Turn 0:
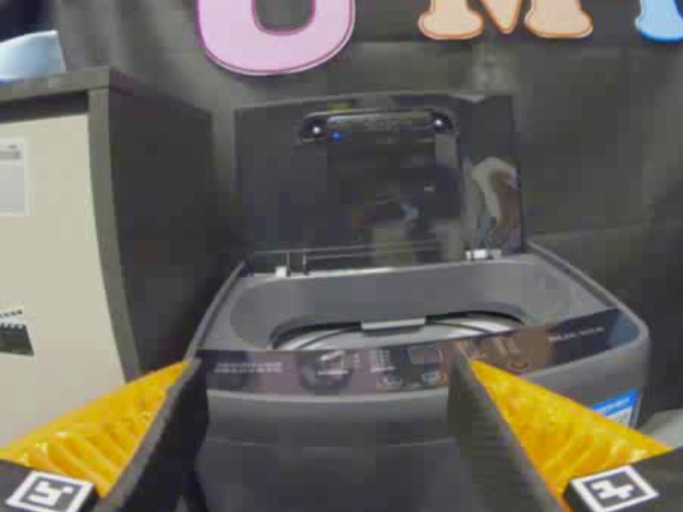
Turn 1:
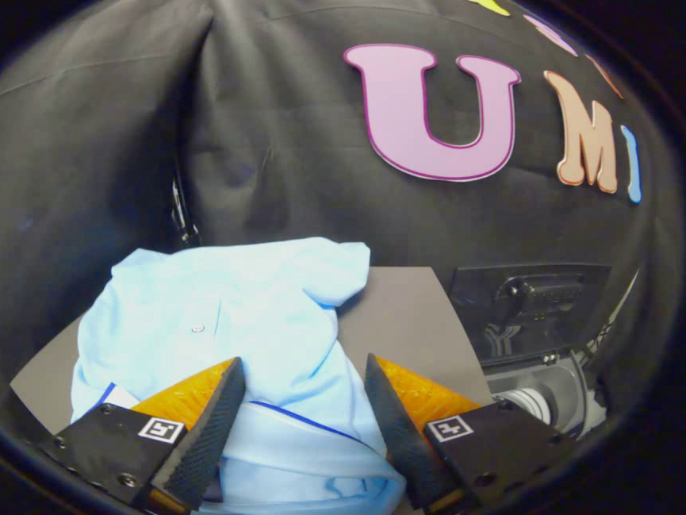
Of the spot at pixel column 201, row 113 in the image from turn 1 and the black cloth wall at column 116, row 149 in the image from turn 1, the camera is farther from the spot at pixel column 201, row 113 in the image from turn 1.
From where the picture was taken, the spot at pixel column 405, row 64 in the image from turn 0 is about 28.6 inches away.
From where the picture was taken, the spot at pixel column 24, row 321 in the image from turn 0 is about 12.2 inches away.
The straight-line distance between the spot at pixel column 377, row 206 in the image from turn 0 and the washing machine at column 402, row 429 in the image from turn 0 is 13.1 inches.
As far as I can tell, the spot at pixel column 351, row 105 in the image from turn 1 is 14.6 inches from the camera.
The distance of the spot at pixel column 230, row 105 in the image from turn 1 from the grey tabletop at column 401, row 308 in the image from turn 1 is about 18.0 inches.
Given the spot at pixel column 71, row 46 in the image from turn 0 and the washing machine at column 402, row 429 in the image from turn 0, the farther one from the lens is the spot at pixel column 71, row 46 in the image from turn 0.
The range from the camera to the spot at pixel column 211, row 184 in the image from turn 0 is 22.3 inches.
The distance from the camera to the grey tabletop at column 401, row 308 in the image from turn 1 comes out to 8.7 inches.
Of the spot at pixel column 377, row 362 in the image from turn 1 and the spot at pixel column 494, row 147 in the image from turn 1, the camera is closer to the spot at pixel column 377, row 362 in the image from turn 1.
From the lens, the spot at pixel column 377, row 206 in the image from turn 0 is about 23.0 inches away.
